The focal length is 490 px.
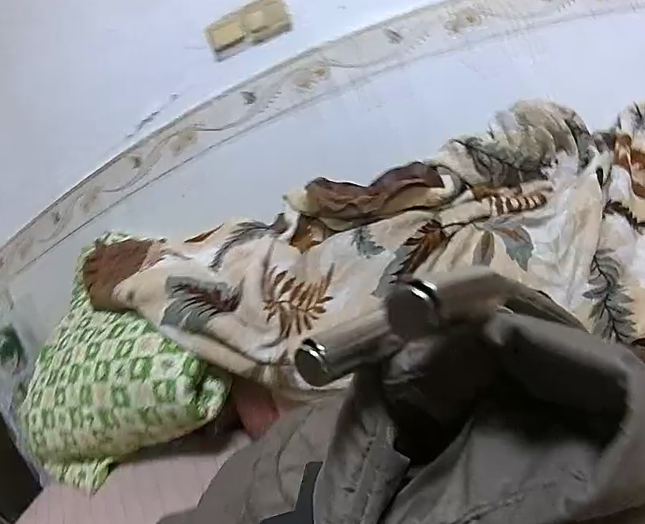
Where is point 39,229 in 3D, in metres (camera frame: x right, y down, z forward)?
(-0.758, -0.117, 1.151)

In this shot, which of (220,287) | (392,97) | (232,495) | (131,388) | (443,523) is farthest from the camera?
(392,97)

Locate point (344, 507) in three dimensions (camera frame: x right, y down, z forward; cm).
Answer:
(0.3, 4.1, 7.5)

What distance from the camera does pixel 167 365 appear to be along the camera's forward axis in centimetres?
68.2

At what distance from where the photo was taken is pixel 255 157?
96.3cm

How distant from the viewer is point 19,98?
107.9 centimetres

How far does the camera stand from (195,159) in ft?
3.266

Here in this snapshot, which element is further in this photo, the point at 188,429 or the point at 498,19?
the point at 498,19

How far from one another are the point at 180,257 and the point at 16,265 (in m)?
0.720

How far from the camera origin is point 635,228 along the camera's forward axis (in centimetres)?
55.8

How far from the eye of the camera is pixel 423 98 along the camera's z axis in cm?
85.8

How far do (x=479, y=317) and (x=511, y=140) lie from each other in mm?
716

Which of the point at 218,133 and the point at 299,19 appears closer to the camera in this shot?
the point at 299,19

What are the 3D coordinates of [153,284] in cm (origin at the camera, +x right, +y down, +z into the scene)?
(-27.4, 2.9, 75.7)

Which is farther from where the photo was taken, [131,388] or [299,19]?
[299,19]

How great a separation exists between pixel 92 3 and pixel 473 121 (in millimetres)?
926

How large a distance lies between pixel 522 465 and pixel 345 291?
0.631m

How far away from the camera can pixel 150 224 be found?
3.459ft

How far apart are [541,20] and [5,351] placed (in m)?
1.410

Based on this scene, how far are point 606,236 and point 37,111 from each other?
1.279 m

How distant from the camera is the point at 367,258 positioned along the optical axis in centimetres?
70.7

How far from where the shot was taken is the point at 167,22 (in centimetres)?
94.4

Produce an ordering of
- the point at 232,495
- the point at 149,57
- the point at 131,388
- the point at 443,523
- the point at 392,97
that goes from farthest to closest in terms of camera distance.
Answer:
the point at 149,57
the point at 392,97
the point at 131,388
the point at 232,495
the point at 443,523
